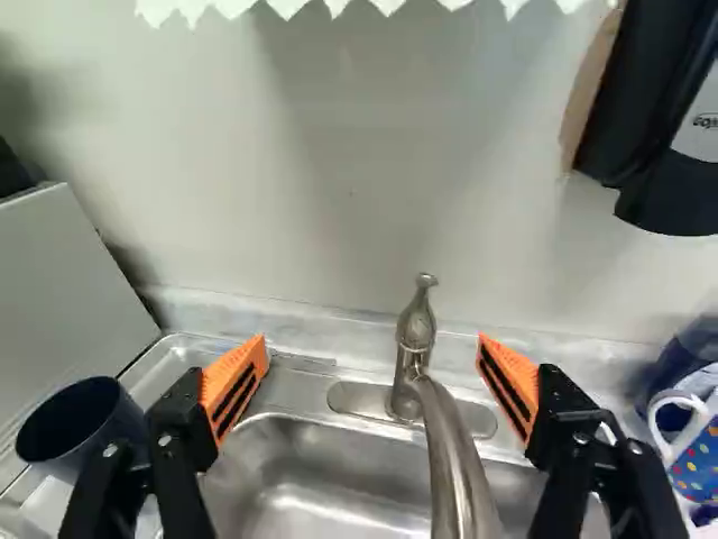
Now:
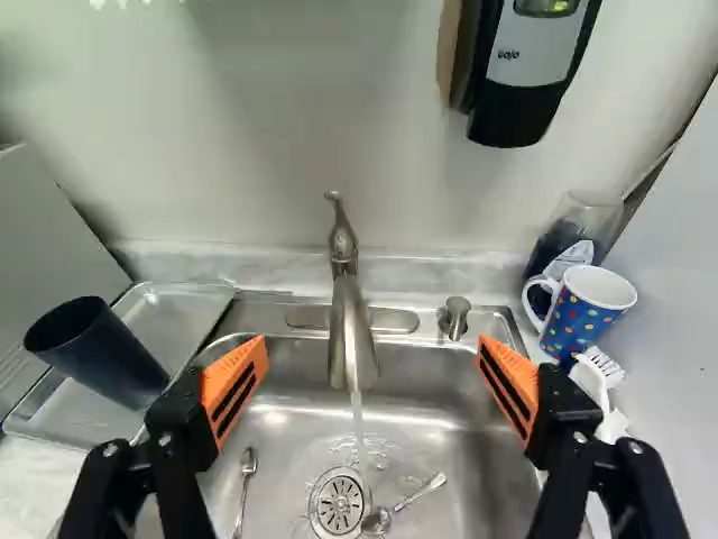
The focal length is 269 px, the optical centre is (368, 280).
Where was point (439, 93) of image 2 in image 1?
[560, 154]
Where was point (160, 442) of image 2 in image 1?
on the gripper
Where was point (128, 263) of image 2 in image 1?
[159, 310]
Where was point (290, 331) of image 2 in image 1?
[329, 416]
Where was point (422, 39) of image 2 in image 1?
[551, 93]
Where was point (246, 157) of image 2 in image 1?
[307, 213]
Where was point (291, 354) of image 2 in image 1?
[330, 444]
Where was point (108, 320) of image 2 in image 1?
[122, 416]
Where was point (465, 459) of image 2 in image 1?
out of view
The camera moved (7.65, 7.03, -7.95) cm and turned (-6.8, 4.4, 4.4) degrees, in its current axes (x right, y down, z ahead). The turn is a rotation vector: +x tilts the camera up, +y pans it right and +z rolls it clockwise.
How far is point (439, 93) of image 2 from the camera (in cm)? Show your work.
Match in image 1: (560, 154)
Lens distortion: small
With the camera's turn undone = (560, 154) rotated by (6.8, -4.4, -4.4) degrees = (531, 106)
Shift in x = 531 - 439 = 92 px
Pixels from centre = 531 - 368 = 163 px
Depth = (focal length * move right - pixels from centre * move ahead) / shift = (269 * 7.65 - 163 * (-7.95)) / 92 = (2057.85 - (-1295.85)) / 92 = 3353.7 / 92 = 36.5 cm
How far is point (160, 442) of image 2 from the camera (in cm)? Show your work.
Match in image 1: it moves with the camera, so can't triangulate
Depth by eye ≈ 10.1 cm
